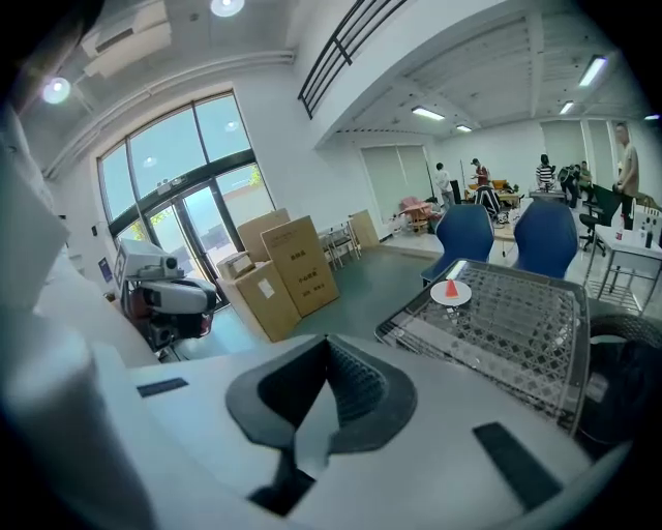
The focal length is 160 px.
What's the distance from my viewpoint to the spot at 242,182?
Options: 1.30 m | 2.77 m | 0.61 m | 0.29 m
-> 2.77 m
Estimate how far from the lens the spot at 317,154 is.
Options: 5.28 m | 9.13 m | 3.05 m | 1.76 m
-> 3.05 m
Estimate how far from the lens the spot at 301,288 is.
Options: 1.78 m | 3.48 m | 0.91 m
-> 1.78 m
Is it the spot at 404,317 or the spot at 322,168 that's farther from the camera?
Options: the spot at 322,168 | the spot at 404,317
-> the spot at 322,168
